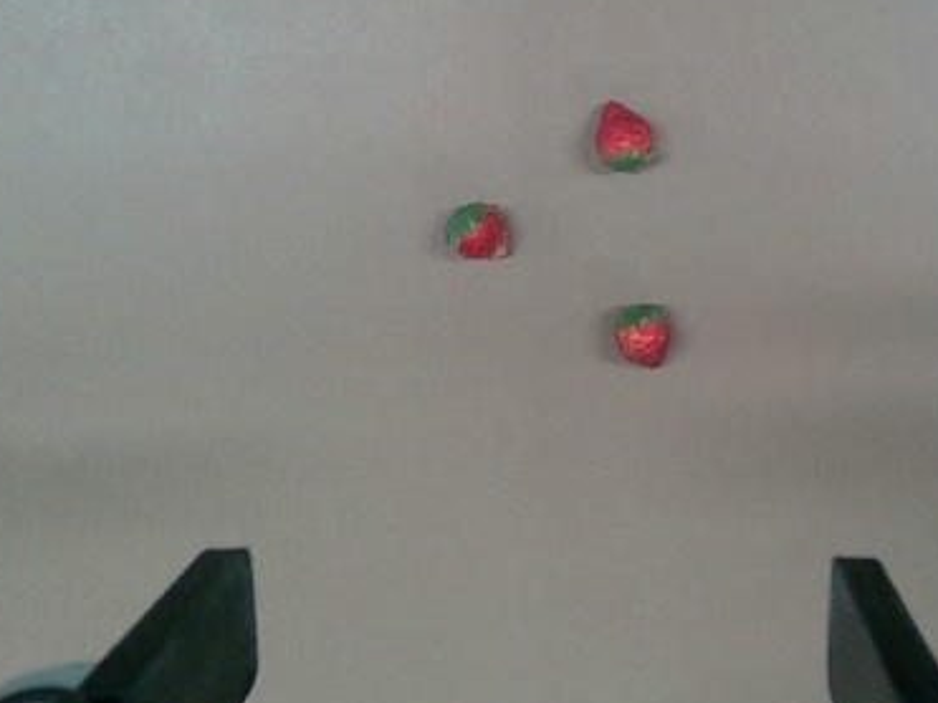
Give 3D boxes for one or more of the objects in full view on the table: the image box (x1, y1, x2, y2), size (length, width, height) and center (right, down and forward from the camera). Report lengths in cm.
red strawberry: [448, 202, 511, 260], [3.1, 2.8, 2.5], [0.5, -6.8, 54.9] cm
red strawberry: [614, 303, 673, 369], [3.0, 2.8, 3.0], [9.8, -1.1, 55.0] cm

